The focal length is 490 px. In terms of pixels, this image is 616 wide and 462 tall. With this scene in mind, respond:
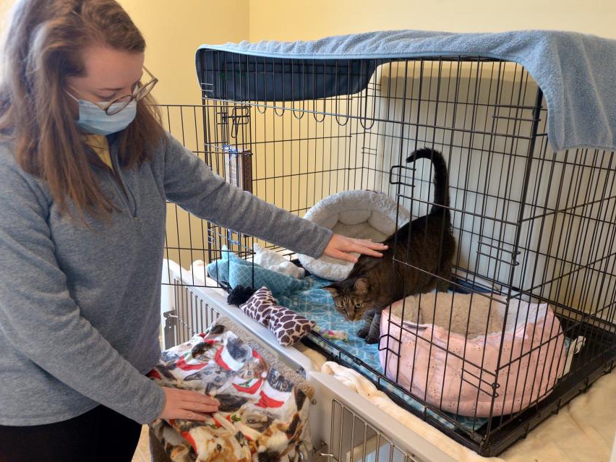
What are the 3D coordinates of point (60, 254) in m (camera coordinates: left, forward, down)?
(0.44, 0.86, 0.04)

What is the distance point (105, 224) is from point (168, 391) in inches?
14.8

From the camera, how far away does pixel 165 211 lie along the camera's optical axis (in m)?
1.05

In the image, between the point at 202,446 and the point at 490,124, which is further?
the point at 490,124

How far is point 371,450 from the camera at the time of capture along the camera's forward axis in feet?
4.51

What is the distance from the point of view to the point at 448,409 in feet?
4.23

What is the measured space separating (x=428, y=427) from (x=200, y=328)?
1.12 m

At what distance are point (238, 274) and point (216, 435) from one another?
92 centimetres

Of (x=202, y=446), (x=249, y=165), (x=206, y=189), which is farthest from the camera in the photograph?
(x=249, y=165)

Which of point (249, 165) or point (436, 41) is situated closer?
point (436, 41)

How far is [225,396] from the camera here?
3.89 feet

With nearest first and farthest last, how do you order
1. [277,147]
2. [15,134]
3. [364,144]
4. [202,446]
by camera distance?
1. [15,134]
2. [202,446]
3. [364,144]
4. [277,147]

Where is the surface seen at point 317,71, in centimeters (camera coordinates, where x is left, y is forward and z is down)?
(-4, 209, -69)

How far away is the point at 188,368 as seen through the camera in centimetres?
127

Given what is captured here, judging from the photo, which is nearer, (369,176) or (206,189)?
(206,189)

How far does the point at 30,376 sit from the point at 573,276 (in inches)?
71.3

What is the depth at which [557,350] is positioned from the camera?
4.46 ft

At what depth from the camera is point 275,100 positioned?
2.08 meters

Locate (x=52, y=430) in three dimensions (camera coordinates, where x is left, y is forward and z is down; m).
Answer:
(0.48, 0.92, 0.38)

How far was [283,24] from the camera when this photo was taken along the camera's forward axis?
2.92 meters

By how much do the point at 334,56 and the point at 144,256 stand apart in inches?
28.4

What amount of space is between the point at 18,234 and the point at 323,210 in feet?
5.13

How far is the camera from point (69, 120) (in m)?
0.82
